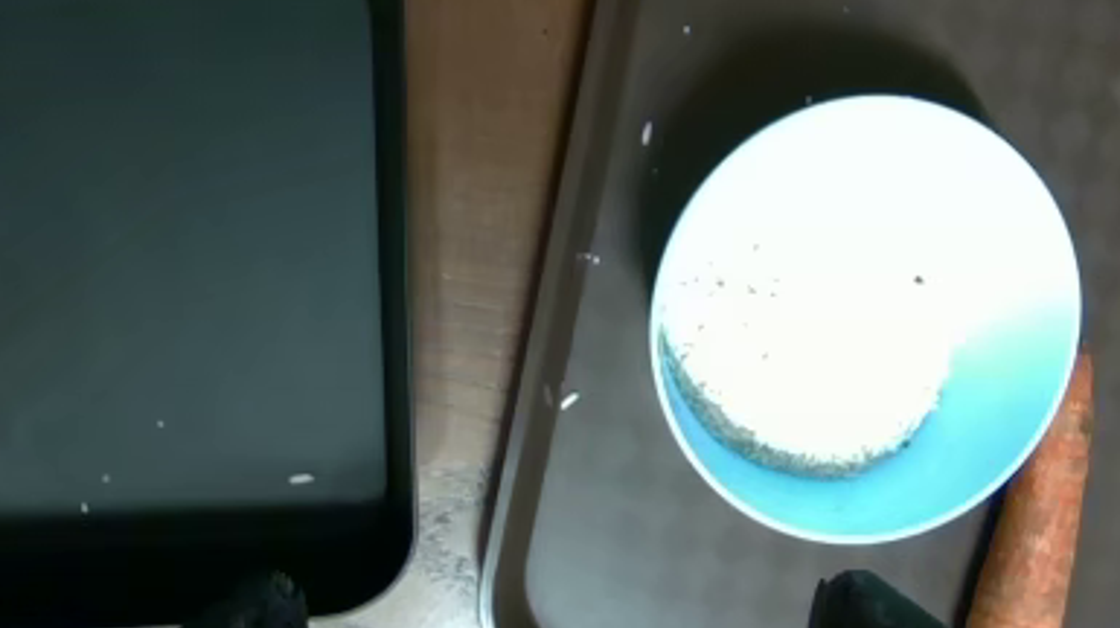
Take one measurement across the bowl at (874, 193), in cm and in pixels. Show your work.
Real size ≈ 12.0 cm
Opposite edges: (865, 97), (865, 542)
Size in the image = 542 - 97 = 445 px
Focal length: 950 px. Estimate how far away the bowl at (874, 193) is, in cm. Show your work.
Distance from the camera = focal length × real size / size in the image = 950 × 12.0 / 445 = 25.6 cm
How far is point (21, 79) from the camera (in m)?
0.26
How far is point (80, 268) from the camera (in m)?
0.27
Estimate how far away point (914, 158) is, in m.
0.26
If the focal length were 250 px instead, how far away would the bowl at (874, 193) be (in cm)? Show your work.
Distance from the camera = focal length × real size / size in the image = 250 × 12.0 / 445 = 6.7 cm
